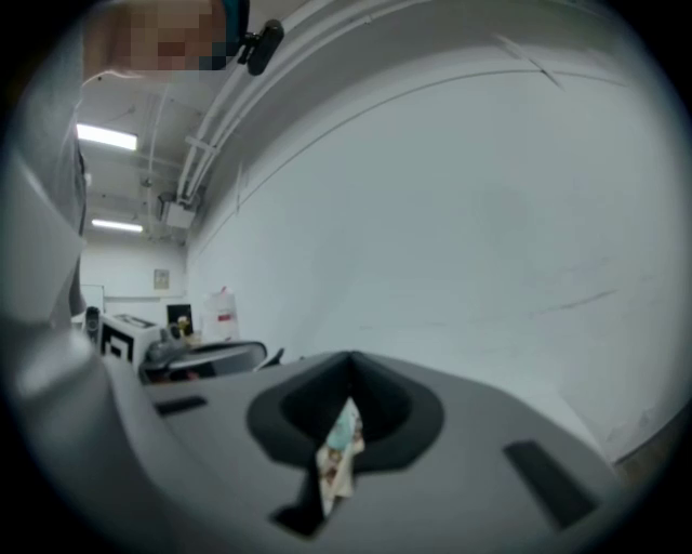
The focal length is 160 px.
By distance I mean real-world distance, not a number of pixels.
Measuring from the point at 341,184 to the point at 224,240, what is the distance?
157.8 centimetres

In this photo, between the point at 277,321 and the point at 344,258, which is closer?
the point at 344,258

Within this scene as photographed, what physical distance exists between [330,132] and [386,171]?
532 millimetres

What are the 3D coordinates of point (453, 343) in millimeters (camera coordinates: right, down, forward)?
(352, 238, 459)

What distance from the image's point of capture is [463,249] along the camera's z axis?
18.18 inches

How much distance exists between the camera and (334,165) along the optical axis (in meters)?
0.761

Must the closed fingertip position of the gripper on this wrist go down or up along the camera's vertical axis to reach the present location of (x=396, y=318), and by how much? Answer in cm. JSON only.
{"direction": "down", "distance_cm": 11.8}

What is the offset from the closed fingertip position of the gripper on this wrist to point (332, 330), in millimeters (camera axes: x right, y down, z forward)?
(-64, 215, 611)

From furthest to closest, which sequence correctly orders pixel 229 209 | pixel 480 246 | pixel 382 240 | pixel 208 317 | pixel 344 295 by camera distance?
1. pixel 229 209
2. pixel 208 317
3. pixel 344 295
4. pixel 382 240
5. pixel 480 246

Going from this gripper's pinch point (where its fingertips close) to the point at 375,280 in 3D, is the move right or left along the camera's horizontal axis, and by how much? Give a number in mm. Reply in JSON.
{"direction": "right", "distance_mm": 115}

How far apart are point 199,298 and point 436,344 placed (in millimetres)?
3440

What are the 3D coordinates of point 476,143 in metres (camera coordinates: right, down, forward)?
(0.485, -0.487, 0.416)

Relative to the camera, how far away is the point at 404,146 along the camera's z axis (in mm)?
568

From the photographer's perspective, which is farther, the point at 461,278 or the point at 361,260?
the point at 361,260

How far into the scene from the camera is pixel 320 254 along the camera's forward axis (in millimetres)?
775

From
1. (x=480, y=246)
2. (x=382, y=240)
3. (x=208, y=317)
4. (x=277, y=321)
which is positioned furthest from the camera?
(x=208, y=317)

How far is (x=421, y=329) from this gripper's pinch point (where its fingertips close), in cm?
51.1

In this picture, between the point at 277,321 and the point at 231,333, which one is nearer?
the point at 277,321

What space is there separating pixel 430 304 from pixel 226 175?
9.202 feet

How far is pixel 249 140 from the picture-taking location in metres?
1.539

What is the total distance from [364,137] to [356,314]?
2.781ft

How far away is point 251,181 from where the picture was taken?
1358mm

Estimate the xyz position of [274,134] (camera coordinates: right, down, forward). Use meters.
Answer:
(-0.743, -1.383, 1.254)

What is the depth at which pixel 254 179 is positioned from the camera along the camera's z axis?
124.6cm

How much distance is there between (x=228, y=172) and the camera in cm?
175.1

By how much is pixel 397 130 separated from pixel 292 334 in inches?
46.36

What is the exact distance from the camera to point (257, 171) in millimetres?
1312
